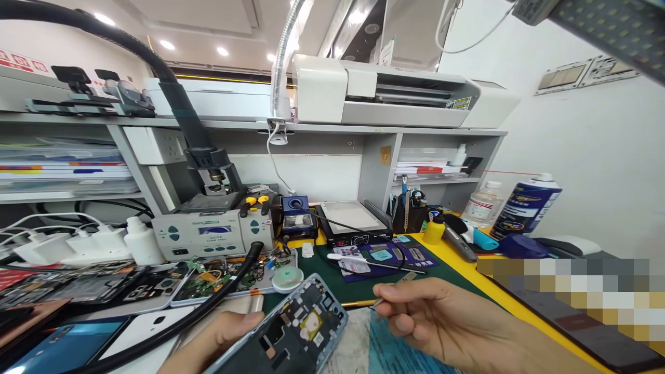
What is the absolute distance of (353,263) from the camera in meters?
0.329

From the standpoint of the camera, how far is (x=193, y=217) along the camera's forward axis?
29.6 centimetres

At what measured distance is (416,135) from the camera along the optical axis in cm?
56.6

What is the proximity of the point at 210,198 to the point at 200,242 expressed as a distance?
0.107m

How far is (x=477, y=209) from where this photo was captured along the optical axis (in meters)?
0.475

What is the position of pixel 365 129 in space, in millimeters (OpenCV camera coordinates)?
(76, -166, 360)

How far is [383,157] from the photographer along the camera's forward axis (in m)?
0.447

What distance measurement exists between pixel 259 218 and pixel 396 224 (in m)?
0.336

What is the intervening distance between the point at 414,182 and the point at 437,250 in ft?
0.725

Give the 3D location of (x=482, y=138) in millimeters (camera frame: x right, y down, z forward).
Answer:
(461, -195, 501)

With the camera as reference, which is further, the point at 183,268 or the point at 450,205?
the point at 450,205

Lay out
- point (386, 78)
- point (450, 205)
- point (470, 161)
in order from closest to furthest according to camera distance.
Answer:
1. point (386, 78)
2. point (470, 161)
3. point (450, 205)

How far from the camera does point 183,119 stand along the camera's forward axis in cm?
26.1

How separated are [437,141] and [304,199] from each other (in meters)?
0.503

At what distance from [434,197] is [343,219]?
16.91 inches

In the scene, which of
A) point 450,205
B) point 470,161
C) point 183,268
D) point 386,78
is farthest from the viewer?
point 450,205

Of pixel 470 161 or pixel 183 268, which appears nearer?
pixel 183 268

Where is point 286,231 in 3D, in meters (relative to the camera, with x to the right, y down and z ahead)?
(-0.103, 0.143, 0.400)

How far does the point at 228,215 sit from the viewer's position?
305mm

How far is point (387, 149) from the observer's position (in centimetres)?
42.6

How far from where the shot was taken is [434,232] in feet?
1.302

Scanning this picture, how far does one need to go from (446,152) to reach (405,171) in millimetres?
138
